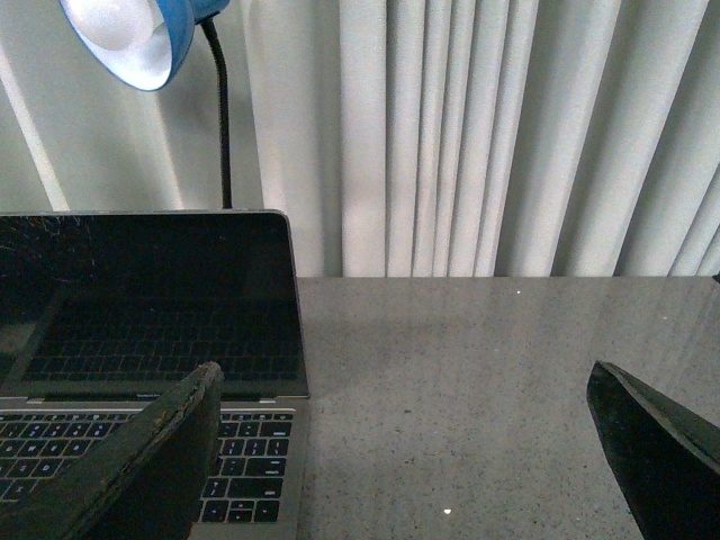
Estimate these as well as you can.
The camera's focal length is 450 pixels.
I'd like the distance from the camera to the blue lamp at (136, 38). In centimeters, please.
The camera is 34.3 cm from the blue lamp at (136, 38).
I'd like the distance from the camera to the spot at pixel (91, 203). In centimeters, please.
The camera is 58.2 cm from the spot at pixel (91, 203).
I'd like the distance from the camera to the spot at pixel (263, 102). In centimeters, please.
The camera is 50.8 cm from the spot at pixel (263, 102).
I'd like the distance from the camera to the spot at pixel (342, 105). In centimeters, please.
The camera is 51.4 cm from the spot at pixel (342, 105).
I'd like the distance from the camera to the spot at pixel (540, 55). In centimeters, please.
The camera is 50.0 cm from the spot at pixel (540, 55).
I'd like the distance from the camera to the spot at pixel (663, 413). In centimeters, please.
The camera is 7.9 cm from the spot at pixel (663, 413).
